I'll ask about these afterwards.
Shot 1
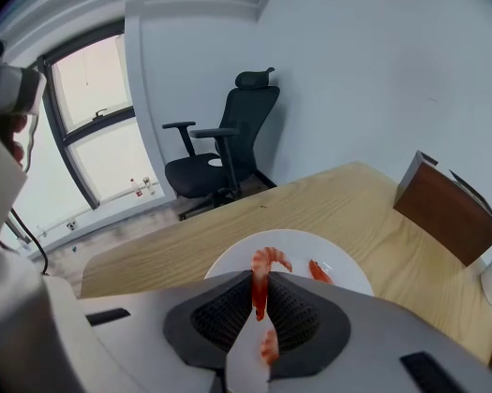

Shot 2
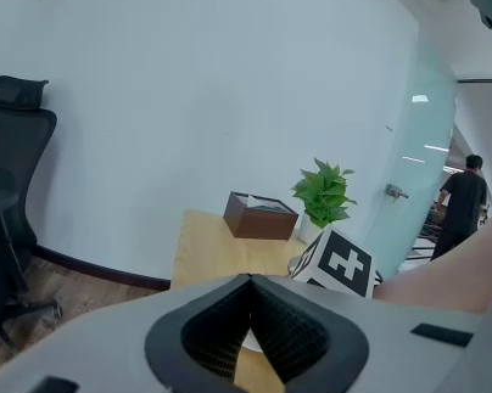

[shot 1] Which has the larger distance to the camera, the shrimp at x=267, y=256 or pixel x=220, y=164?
Pixel x=220, y=164, by depth.
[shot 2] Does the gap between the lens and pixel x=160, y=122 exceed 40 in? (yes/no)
No
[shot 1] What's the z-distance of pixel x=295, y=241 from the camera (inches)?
Pixel x=295, y=241 sits about 5.6 in away.
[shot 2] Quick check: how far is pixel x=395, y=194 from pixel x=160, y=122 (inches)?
Roughly 60.1 in.
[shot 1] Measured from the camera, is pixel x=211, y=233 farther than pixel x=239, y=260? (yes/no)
Yes
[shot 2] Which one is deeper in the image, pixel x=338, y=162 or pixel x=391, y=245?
Pixel x=391, y=245 is deeper.
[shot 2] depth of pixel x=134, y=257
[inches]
The depth is 38.2 in.
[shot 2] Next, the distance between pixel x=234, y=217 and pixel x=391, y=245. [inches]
Approximately 59.3 in.
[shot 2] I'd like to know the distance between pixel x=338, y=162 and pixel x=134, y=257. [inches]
I'd say 52.6 in.
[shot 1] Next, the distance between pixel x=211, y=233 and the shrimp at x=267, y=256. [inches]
About 3.1 in, straight-line.
